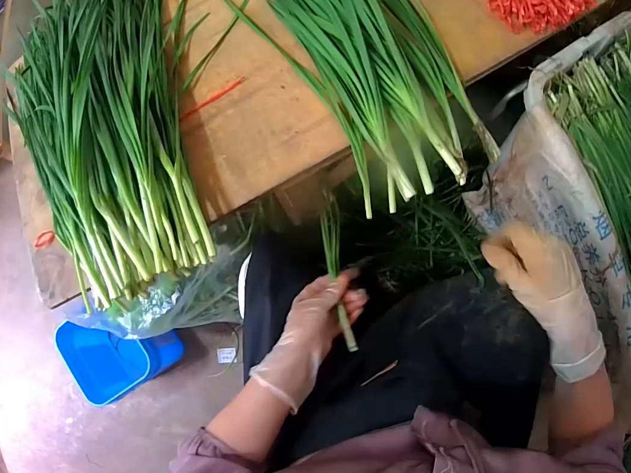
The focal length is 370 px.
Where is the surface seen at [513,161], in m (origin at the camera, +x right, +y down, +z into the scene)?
(0.330, -0.109, 0.541)

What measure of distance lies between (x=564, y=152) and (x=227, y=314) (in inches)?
25.91

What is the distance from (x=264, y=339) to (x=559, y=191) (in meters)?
0.47

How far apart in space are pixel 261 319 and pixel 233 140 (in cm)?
27.1

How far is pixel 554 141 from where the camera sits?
0.40 metres

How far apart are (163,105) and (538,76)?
1.636ft

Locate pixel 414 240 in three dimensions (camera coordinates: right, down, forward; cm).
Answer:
(22.0, 1.2, 80.3)

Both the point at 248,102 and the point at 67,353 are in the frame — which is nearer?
the point at 248,102

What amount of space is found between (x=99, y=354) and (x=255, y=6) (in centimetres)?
92.4

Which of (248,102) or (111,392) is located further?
(111,392)

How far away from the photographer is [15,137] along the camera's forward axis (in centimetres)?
40.6

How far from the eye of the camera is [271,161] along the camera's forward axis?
37.6 cm

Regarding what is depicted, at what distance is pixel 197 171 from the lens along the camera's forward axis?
15.08 inches

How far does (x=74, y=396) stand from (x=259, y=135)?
1079 millimetres

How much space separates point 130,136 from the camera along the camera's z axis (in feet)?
1.05

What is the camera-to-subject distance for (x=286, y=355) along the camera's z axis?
1.305ft

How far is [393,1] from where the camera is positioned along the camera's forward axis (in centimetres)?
38.0

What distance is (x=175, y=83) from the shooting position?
0.38 metres

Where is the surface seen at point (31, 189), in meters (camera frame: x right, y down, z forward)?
(-0.378, -0.055, 0.391)

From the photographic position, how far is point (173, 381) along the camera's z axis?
2.966 ft
